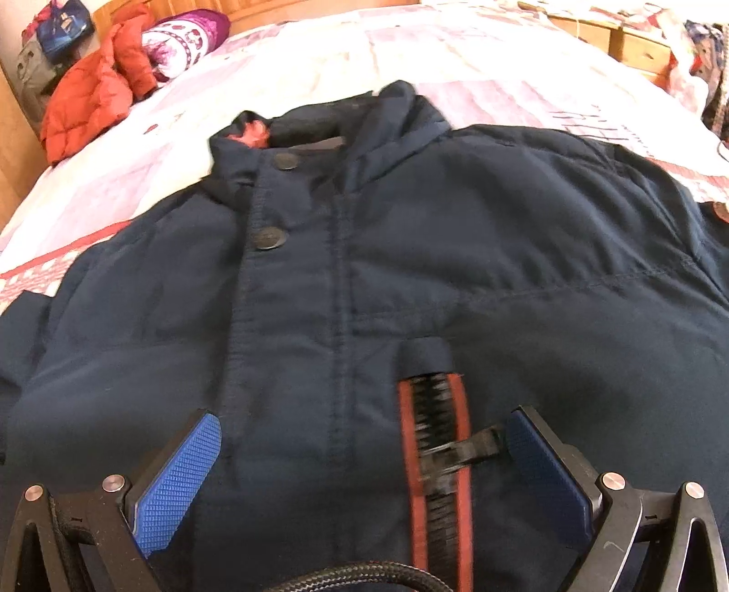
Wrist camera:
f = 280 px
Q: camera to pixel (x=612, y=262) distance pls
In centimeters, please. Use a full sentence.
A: Along the camera's viewing axis, pixel (x=612, y=262) is 12.3 cm out.
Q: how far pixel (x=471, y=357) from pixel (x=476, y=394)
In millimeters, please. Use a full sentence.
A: A straight line from pixel (x=471, y=357) to pixel (x=476, y=394) would be 15 mm long.
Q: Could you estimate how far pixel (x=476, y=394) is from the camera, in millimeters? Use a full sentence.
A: In camera coordinates, pixel (x=476, y=394) has a depth of 106 mm.
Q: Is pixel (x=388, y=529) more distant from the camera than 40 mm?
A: yes
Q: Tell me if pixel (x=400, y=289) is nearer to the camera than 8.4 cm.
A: no
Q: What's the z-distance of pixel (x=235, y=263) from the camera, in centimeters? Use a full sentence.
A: From where the picture was taken, pixel (x=235, y=263) is about 15.7 cm away.
